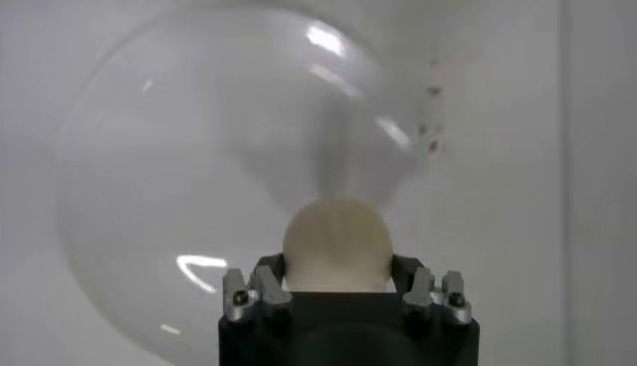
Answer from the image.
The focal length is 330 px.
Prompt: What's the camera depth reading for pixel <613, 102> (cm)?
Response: 34.8

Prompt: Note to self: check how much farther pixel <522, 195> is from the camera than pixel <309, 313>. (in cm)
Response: 19.5

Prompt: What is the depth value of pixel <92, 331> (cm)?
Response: 28.8

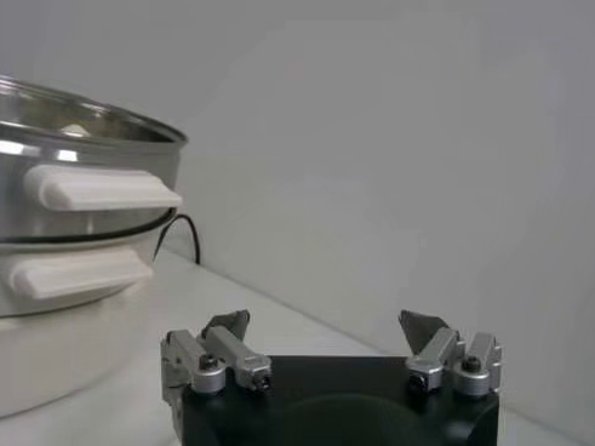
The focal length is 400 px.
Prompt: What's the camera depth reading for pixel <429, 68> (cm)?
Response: 47.0

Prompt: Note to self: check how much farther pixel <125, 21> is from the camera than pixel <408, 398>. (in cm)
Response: 52.9

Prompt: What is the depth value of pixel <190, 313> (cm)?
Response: 51.5

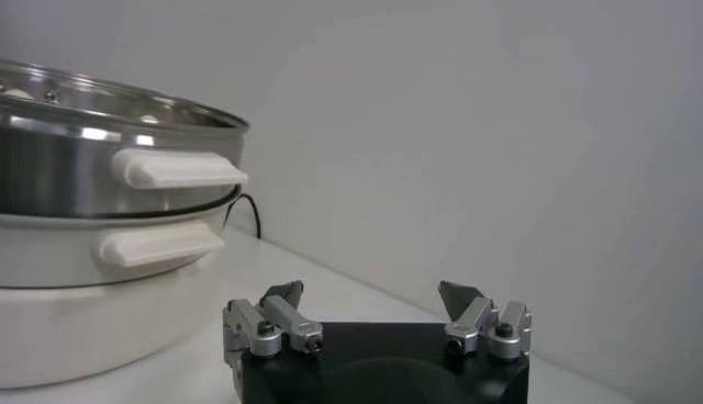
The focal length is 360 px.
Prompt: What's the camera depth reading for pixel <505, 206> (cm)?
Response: 48.5

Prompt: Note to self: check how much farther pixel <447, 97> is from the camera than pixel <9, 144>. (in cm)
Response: 28.8

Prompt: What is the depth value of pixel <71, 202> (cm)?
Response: 23.0

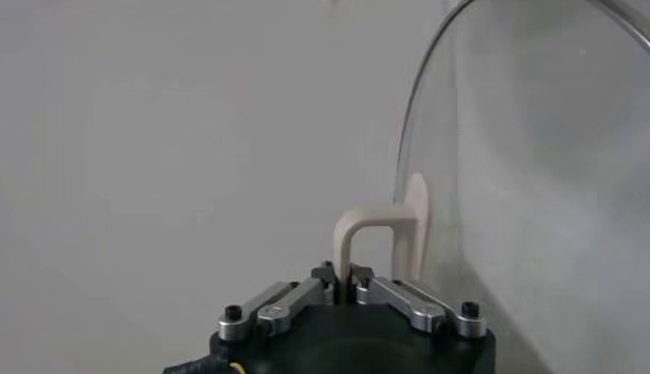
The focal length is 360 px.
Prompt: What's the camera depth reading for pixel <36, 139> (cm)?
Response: 58.8

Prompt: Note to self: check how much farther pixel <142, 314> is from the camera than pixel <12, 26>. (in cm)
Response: 14.9

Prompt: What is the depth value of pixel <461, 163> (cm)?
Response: 55.3

